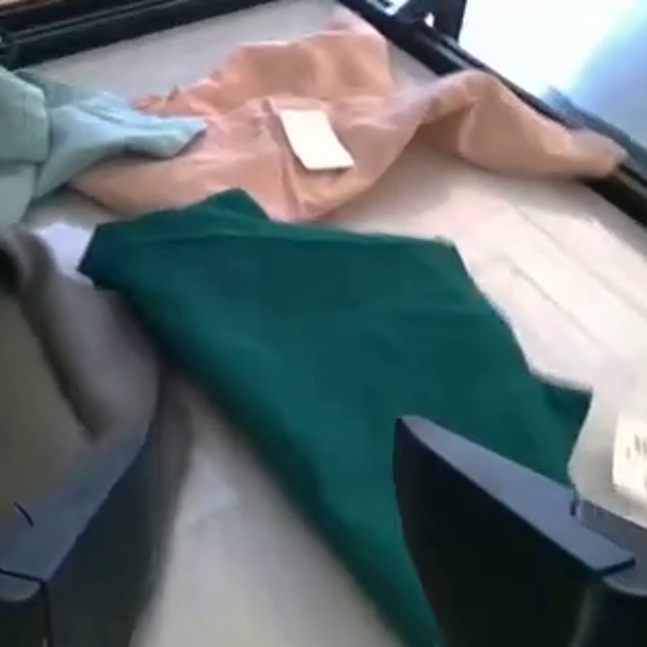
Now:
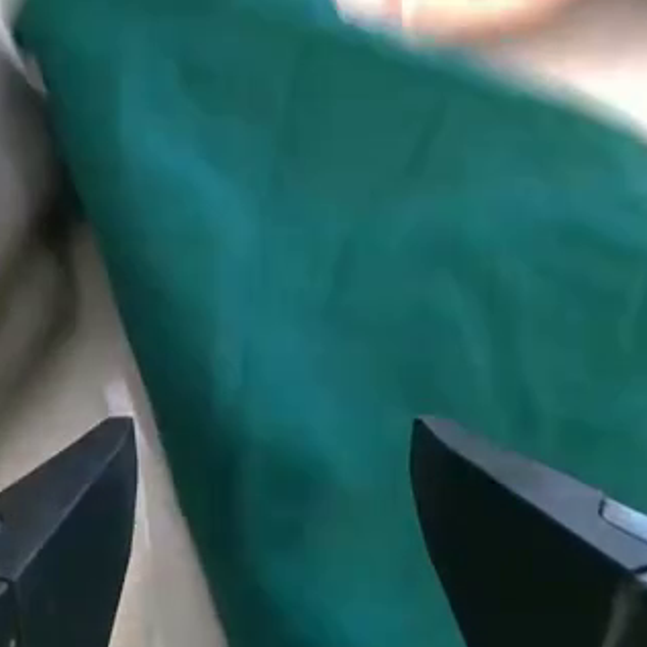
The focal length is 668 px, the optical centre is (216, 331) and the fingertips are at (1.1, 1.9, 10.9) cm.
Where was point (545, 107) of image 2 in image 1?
[388, 243]
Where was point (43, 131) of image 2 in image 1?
[149, 333]
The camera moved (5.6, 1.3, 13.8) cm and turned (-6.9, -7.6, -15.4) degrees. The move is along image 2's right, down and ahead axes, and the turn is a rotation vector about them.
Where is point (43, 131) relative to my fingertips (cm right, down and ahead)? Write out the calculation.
Match in image 1: (149, 333)
Lens distortion: small
Without the rotation = (149, 333) rotated by (6.9, 7.6, 15.4) degrees = (249, 247)
Shift in x = 249 − 43 = 206 px
Pixels from centre = 249 − 216 = 33 px
Depth = (focal length × move right − pixels from centre × move ahead) ÷ shift = (668 × 5.6 − 33 × 13.8) ÷ 206 = (3740.8 − 455.4) ÷ 206 = 3285.4 ÷ 206 = 15.9 cm
Right of the camera = (x − centre x) × depth ÷ focal length = (43 − 216) × 15.9 ÷ 668 = -4.1 cm
Down from the camera = (y − centre y) × depth ÷ focal length = (131 − 331) × 15.9 ÷ 668 = -4.8 cm
From the fingertips = (right, down, depth) − fingertips = (-4.1, -4.8, 15.9) − (1.1, 1.9, 10.9) = (-5.2, -6.7, 5.0) cm
Between the fingers? no
